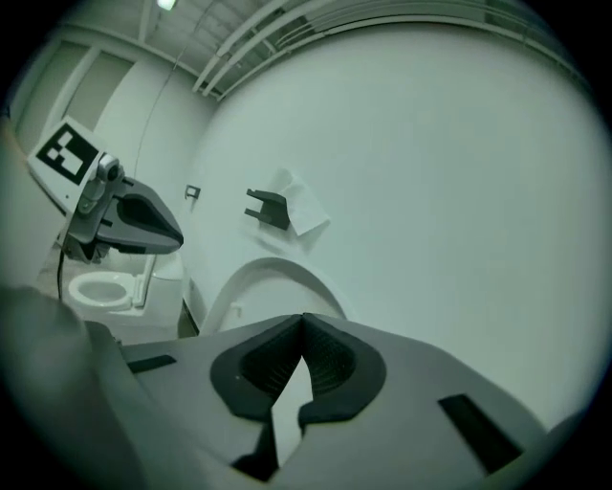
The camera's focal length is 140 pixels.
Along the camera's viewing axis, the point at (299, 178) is 19 inches out.
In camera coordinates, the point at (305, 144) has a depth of 19 inches.
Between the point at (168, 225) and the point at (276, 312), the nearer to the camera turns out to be the point at (168, 225).
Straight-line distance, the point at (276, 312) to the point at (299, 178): 16 inches.
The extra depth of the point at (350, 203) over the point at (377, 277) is 2 inches.
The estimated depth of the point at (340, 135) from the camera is 16 inches.
